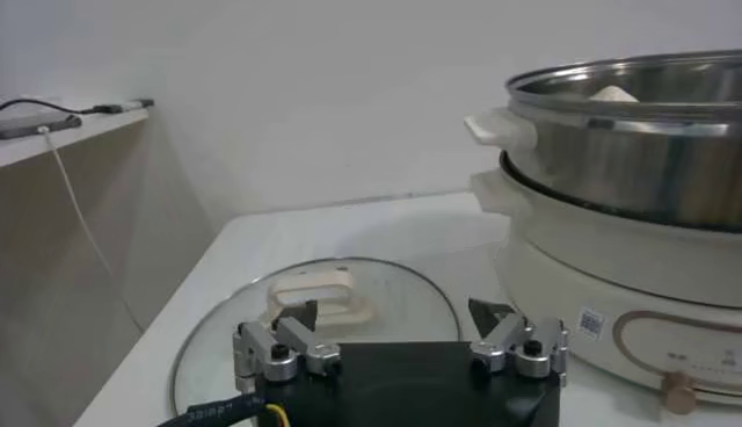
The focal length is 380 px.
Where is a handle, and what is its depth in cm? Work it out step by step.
Pixel: (501, 129)
Edge pixels: (467, 128), (535, 128)
Size in pixels = 535 - 467 = 68 px
Real size ≈ 5.5 cm
Depth = focal length × real size / size in pixels = 380 × 5.5 / 68 = 30.7 cm
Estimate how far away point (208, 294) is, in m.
0.494
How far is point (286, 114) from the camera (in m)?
0.643
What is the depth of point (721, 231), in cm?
21.7
